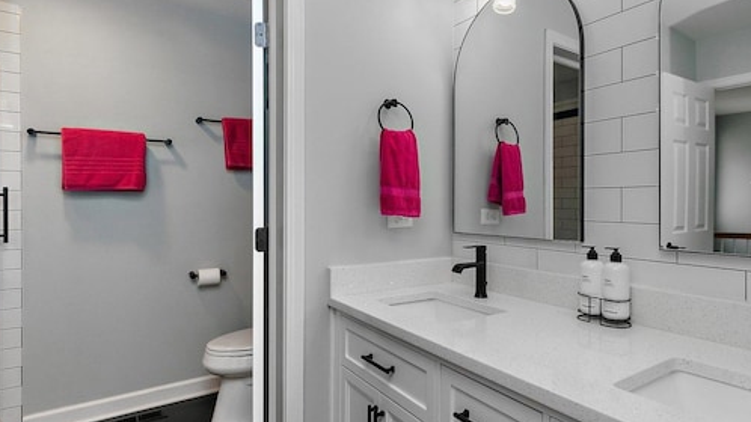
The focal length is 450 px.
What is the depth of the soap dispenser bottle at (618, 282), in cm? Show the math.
Endpoints: (616, 248), (616, 325)
True size ≈ 21.7 cm
Size in the image = 325 − 248 = 77 px
Distance = focal length × true size ÷ size in the image = 450 × 21.7 ÷ 77 = 126.8 cm
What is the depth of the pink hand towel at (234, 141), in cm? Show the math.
Endpoints: (236, 117), (236, 171)
True size ≈ 34.4 cm
Size in the image = 171 − 117 = 54 px
Distance = focal length × true size ÷ size in the image = 450 × 34.4 ÷ 54 = 286.7 cm
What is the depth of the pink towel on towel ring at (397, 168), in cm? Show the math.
Endpoints: (400, 130), (400, 217)
True size ≈ 32.6 cm
Size in the image = 217 − 130 = 87 px
Distance = focal length × true size ÷ size in the image = 450 × 32.6 ÷ 87 = 168.6 cm
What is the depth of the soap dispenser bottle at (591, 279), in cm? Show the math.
Endpoints: (591, 246), (589, 320)
True size ≈ 21.9 cm
Size in the image = √((591 − 589)² + (320 − 246)²) = 74 px
Distance = focal length × true size ÷ size in the image = 450 × 21.9 ÷ 74 = 133.2 cm
